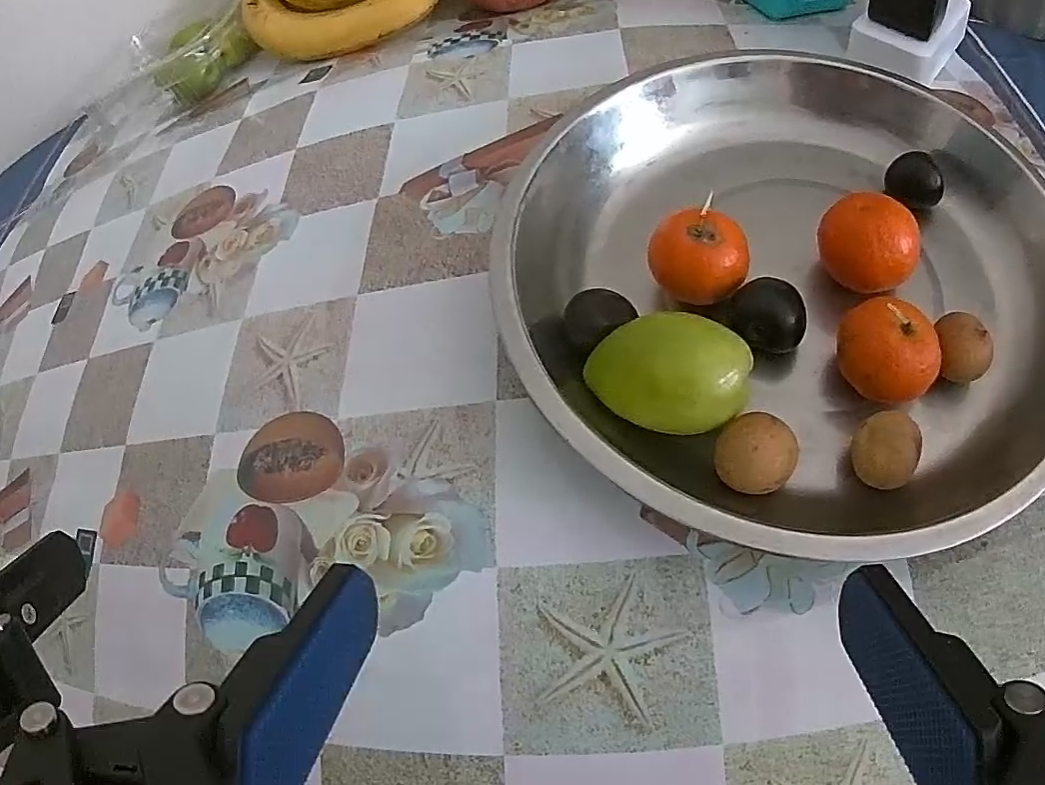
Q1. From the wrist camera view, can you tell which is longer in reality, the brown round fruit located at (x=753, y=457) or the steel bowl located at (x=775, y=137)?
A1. the steel bowl

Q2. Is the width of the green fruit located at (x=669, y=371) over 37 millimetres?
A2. yes

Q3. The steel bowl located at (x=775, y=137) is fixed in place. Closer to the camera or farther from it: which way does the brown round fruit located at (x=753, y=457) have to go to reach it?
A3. farther

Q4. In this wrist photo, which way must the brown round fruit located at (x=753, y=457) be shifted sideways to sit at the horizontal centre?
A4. left

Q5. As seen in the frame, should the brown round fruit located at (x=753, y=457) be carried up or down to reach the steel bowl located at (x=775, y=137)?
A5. up

